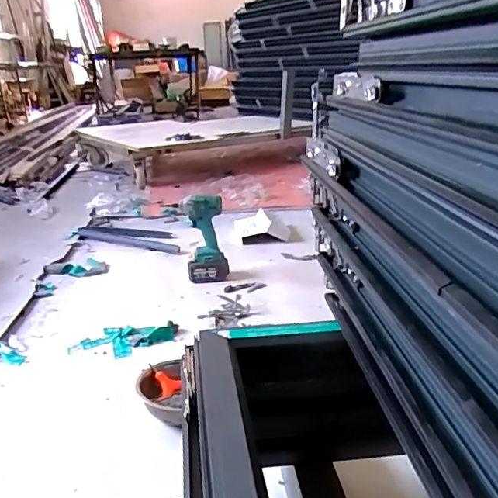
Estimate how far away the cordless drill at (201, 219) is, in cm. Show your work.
Edges: (200, 195), (210, 283)
Actual span: about 26.4 cm
Span in the image = sqrt((210 - 200)^2 + (283 - 195)^2) = 89 px
Focal length: about 490 px
Distance = focal length * actual span / span in the image = 490 * 26.4 / 89 = 145.3 cm
